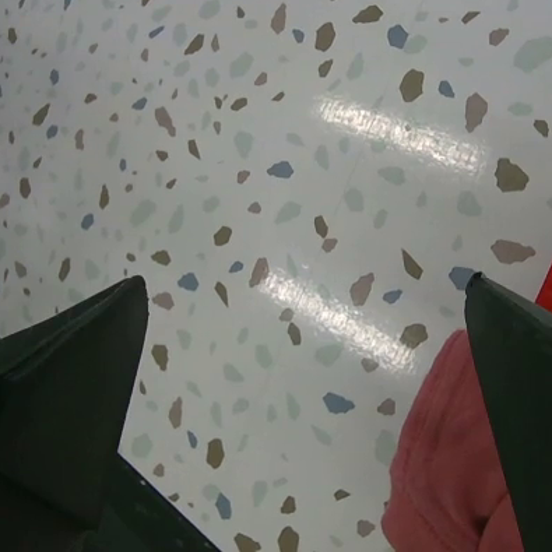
Q1. Say how far the tool tip is from the cloth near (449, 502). Report lengths in inches.
A1. 3.9 in

